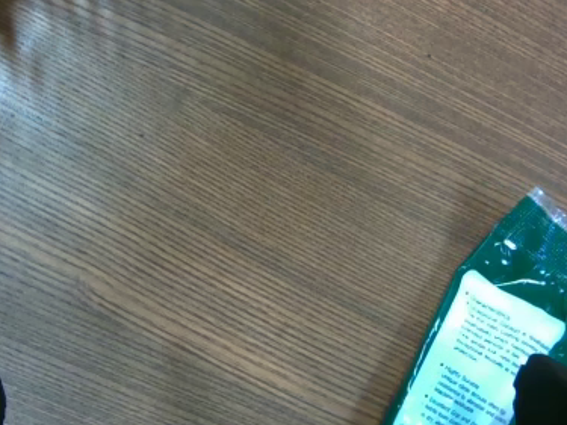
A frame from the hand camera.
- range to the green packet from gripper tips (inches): 7.4
